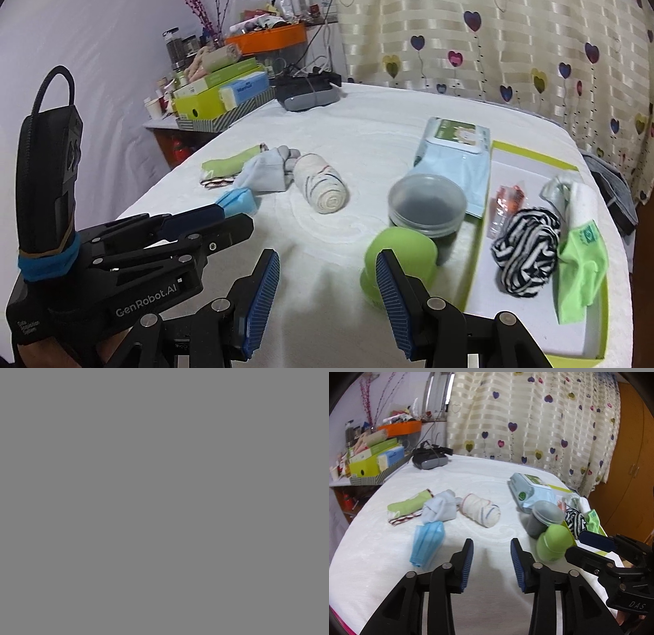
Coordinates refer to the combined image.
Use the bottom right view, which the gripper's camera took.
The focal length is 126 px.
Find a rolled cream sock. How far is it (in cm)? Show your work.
Position in the image: (480, 511)
Edges: (462, 500), (498, 520)
Size in pixels = sqrt((498 - 462)**2 + (520 - 500)**2) = 41 px
Real size ~ 8.1 cm
Depth = focal length * real size / size in pixels = 126 * 8.1 / 41 = 24.9 cm
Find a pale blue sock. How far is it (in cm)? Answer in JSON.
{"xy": [440, 508], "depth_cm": 20.0}
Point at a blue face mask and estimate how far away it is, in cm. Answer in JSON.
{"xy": [427, 544], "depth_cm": 15.6}
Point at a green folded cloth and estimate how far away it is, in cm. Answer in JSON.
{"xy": [408, 506], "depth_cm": 20.5}
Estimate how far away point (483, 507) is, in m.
0.23
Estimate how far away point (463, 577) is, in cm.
7.1
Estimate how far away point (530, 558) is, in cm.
8.7
